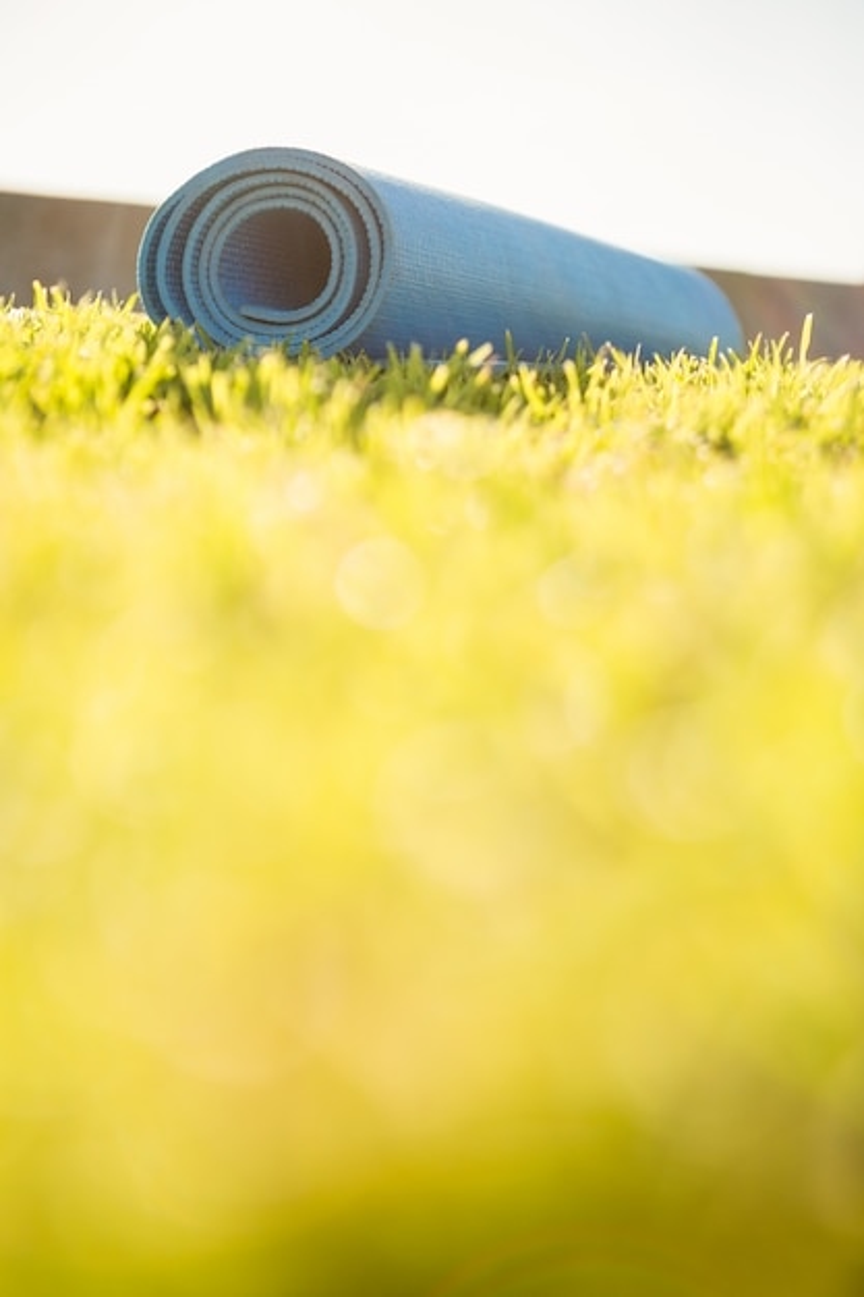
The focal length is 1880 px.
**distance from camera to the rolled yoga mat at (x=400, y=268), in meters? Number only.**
1.017

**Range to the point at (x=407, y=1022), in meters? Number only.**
0.485

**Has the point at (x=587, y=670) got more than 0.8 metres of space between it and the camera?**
No

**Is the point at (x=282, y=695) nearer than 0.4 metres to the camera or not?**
No

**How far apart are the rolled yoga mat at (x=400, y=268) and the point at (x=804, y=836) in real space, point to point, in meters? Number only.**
0.582

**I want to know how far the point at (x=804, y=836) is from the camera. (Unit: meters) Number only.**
0.509

